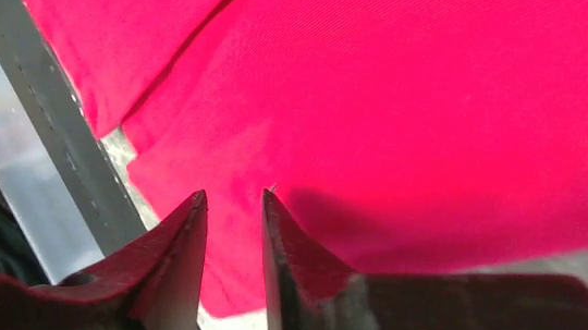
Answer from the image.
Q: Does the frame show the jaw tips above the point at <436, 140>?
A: No.
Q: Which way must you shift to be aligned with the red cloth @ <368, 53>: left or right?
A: The answer is right.
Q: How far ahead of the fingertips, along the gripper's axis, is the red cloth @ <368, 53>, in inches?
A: Close to 0.6 in.
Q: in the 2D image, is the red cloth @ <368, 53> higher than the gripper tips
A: Yes.
